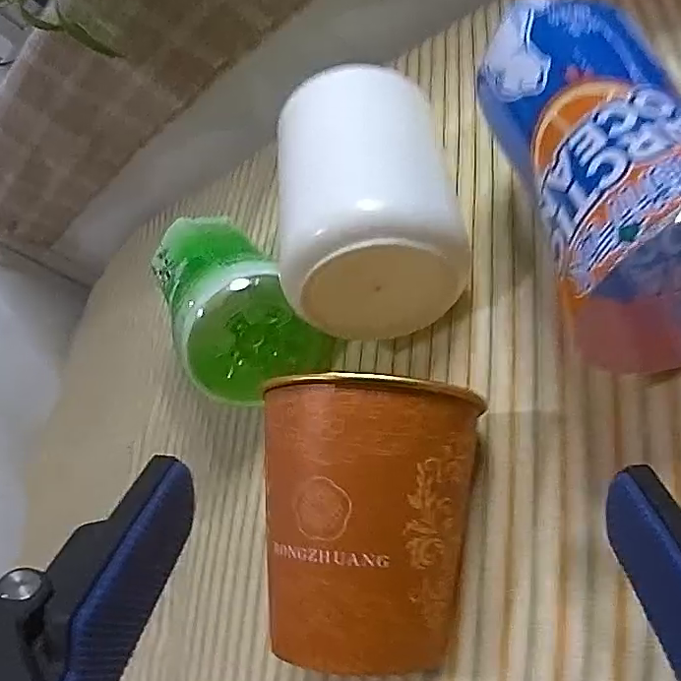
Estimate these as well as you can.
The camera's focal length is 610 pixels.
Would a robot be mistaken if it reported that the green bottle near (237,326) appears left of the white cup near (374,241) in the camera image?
no
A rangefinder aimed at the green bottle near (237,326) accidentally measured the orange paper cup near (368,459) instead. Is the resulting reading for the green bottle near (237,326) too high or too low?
too low
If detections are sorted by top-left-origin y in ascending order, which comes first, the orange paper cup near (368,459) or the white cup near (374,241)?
the white cup
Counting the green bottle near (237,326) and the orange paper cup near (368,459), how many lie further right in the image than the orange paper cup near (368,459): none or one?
none
